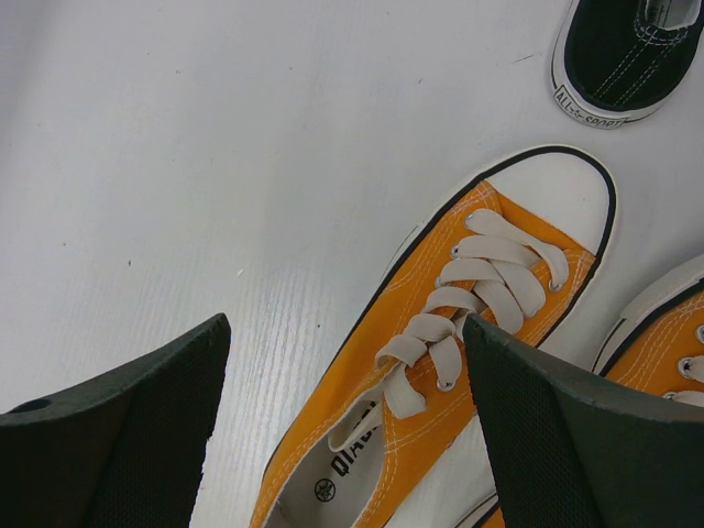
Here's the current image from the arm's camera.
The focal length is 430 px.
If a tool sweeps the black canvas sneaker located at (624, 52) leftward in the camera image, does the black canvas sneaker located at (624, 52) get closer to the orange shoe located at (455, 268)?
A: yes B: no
A

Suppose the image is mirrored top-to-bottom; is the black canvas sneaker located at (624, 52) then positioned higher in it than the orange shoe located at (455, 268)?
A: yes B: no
B

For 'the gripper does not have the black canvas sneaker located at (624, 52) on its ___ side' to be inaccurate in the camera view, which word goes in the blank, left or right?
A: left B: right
B

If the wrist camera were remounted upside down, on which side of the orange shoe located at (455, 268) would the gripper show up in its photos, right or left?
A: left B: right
B

